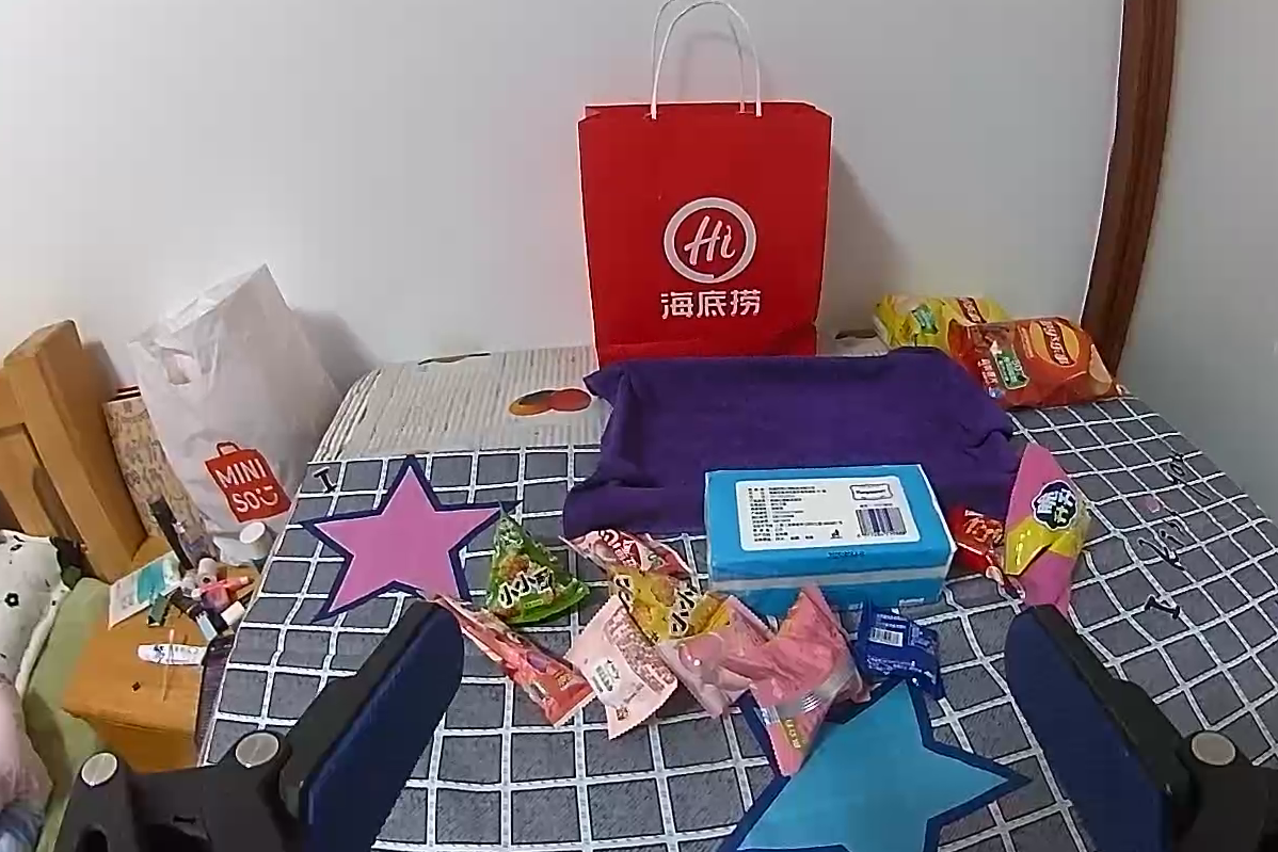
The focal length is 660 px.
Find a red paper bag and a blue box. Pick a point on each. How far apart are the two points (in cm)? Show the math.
Red paper bag: at (706, 203), depth ≈ 56.7 cm
Blue box: at (855, 530), depth ≈ 40.8 cm
Difference across the image ≈ 28.4 cm
Depth difference = 56.7 - 40.8 = 15.9 cm
Total distance = √(difference across the image² + depth difference²) = √(28.4² + 15.9²) = 32.5 cm
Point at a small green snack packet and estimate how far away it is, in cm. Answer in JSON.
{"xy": [529, 588], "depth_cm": 40.5}
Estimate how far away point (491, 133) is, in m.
0.602
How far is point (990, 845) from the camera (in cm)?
27.3
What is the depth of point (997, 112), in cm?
69.1
